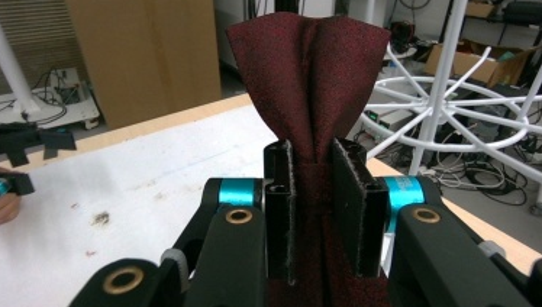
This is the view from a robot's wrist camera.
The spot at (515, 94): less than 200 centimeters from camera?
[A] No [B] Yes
B
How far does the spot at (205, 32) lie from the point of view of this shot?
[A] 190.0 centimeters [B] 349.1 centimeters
A
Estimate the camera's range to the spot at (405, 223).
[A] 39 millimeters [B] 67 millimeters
B
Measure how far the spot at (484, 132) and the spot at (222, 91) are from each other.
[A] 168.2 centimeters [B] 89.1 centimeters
A
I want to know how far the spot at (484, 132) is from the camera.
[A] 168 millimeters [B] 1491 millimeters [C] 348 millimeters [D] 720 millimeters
B
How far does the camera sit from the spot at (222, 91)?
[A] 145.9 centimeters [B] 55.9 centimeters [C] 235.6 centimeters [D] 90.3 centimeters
C
